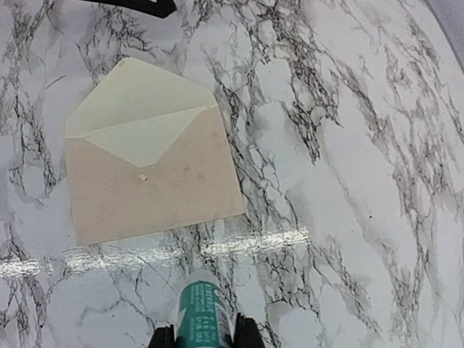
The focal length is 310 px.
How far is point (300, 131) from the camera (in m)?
0.296
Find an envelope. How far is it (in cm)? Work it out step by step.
Pixel: (150, 165)
Edge pixels: (66, 160), (224, 128)
Size in pixels = √((224 - 66)² + (160 - 128)²) = 161 px
True size ≈ 16.0 cm
Depth = focal length × true size / size in pixels = 310 × 16.0 / 161 = 30.8 cm
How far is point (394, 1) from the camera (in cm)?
34.3
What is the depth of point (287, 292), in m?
0.265
